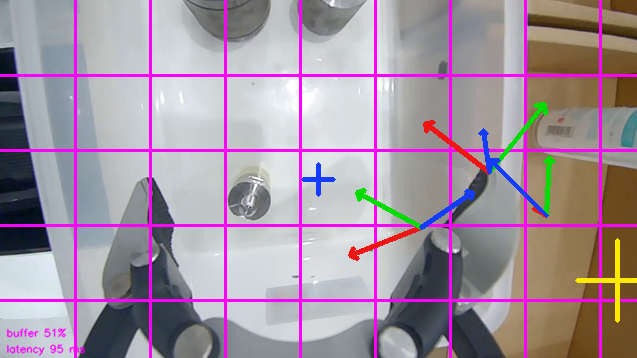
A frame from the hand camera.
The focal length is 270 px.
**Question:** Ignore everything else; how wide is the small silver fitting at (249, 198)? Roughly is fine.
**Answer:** 1in

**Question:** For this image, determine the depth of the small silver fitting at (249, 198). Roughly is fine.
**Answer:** 6in

